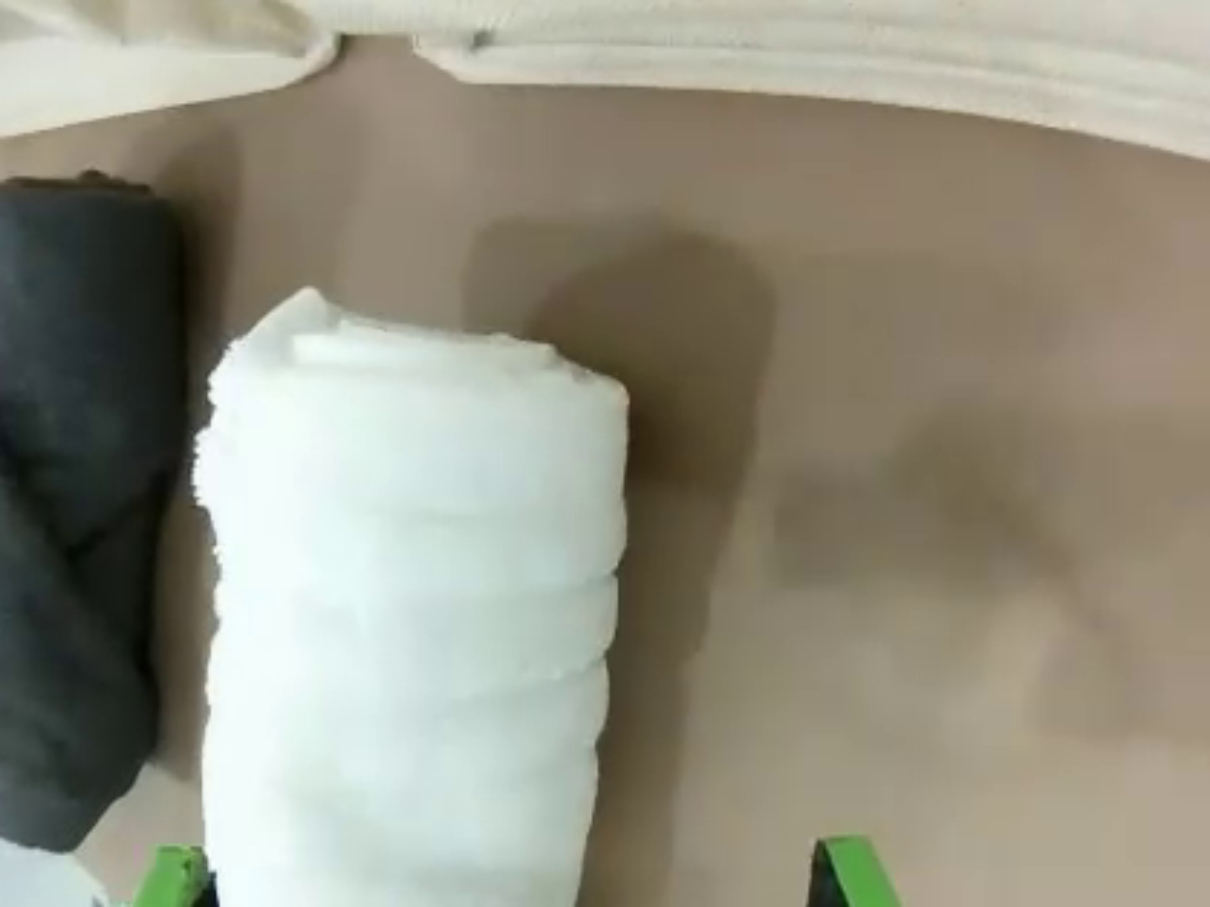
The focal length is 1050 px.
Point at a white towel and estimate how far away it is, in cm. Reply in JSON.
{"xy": [411, 764], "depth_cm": 19.4}
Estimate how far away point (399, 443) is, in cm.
17.9
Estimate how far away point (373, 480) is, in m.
0.180
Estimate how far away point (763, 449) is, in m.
0.208
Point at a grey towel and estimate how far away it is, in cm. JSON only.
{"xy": [50, 535], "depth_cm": 29.6}
